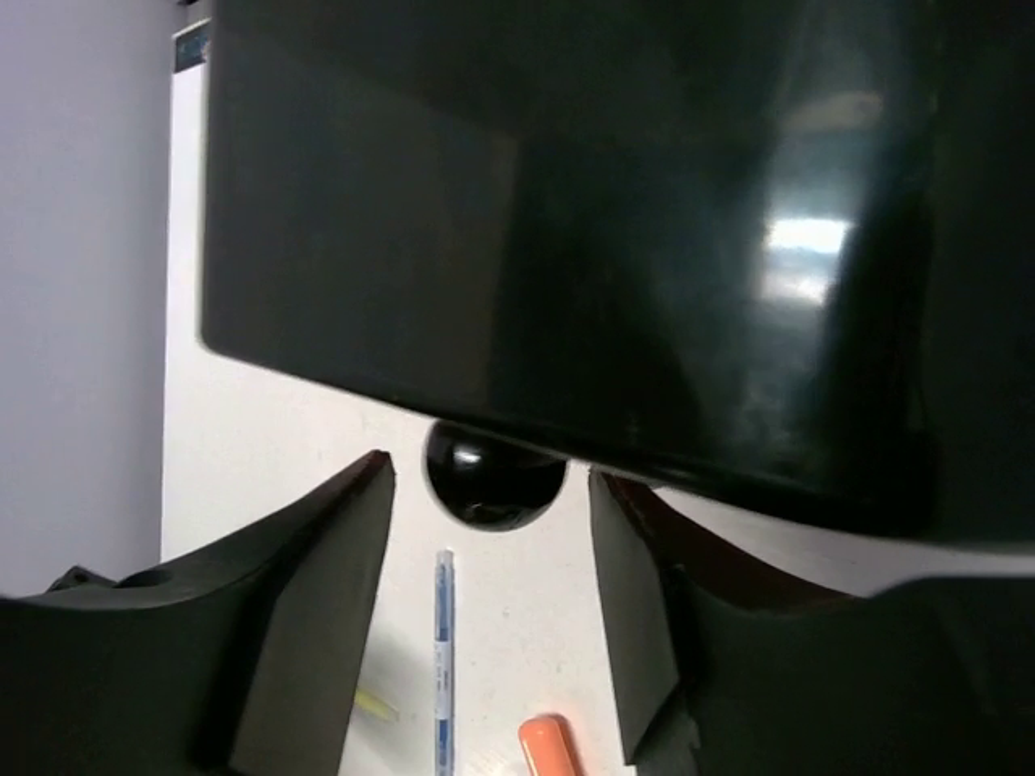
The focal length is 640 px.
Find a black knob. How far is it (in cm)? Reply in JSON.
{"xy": [494, 484], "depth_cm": 12.3}
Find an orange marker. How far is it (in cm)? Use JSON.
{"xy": [544, 736], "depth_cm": 31.2}
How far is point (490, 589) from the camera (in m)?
0.354
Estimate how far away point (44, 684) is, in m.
0.043
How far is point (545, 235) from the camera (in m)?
0.083
